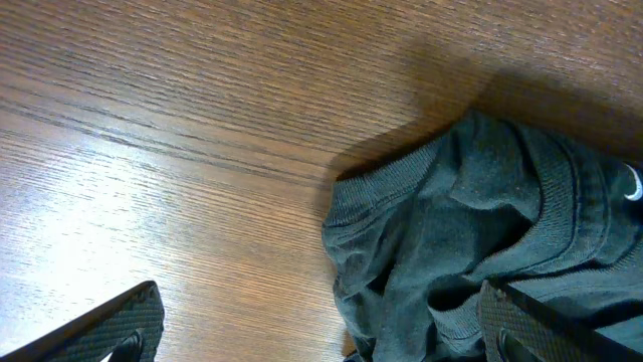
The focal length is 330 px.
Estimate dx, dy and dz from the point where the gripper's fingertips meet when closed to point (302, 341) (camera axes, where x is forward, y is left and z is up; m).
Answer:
(0.121, 0.012, -0.072)

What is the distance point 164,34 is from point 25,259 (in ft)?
0.526

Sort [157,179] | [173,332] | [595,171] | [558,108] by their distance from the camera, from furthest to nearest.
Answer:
[173,332] → [157,179] → [558,108] → [595,171]

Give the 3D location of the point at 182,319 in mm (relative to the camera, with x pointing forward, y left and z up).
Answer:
(208, 90, -88)

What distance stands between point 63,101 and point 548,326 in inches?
7.40

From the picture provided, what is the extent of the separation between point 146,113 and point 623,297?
23.2 cm

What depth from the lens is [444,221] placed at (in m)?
0.154

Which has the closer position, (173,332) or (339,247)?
(339,247)

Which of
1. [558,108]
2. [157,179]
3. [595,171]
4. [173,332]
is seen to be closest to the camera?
[595,171]

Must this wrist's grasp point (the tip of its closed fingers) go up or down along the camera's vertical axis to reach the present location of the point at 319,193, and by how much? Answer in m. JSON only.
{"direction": "up", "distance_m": 0.028}

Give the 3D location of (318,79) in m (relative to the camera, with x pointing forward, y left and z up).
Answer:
(0.136, 0.001, 0.042)

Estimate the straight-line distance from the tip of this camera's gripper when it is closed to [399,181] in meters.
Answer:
0.072

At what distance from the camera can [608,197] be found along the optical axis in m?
0.115

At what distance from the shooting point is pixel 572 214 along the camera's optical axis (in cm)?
11.5

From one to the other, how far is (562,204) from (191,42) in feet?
0.497

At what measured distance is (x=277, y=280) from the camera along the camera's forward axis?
0.190m

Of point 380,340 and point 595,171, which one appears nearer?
point 595,171

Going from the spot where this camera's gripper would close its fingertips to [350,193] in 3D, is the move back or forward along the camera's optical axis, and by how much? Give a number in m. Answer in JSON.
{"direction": "forward", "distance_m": 0.055}

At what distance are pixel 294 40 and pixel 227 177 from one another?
0.070m

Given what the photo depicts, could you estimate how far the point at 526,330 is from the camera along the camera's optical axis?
0.073 m

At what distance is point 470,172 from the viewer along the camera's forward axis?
4.66 inches

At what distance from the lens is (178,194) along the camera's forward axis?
16.3cm

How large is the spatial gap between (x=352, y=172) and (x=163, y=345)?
18.3 centimetres

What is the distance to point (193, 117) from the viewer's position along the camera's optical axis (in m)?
0.144

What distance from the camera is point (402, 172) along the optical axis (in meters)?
0.146

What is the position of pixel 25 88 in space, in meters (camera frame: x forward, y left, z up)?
(0.139, 0.128, 0.040)
